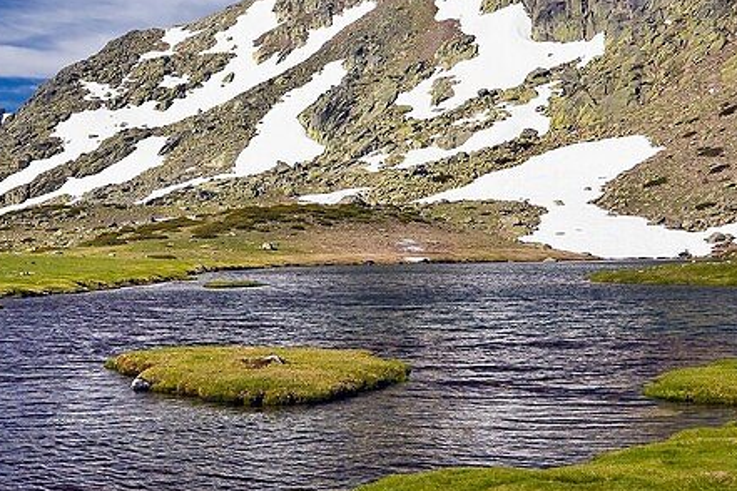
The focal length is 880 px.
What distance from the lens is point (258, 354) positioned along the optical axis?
73771mm

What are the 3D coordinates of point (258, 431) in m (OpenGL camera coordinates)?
(-6.91, -11.68, -53.06)

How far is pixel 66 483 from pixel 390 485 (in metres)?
16.3

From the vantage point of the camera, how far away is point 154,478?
42.9 metres

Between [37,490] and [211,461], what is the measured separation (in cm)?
936

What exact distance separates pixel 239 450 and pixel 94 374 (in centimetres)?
2767

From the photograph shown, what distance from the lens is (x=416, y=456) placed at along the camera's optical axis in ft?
155

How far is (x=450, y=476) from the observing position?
3967 cm

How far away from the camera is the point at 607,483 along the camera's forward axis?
36.0m

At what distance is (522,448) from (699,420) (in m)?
13.9

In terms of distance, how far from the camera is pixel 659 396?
207ft

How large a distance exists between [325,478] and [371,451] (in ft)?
18.2

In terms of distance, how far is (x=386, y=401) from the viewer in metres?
62.0

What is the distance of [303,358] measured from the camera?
74.2 m

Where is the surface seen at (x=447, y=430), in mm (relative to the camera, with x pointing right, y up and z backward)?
(4592, -11432, -53386)

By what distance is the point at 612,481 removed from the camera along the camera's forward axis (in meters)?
36.2

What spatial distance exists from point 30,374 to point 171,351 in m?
12.2

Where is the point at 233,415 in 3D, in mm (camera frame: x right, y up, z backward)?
(-9222, -11620, -57837)
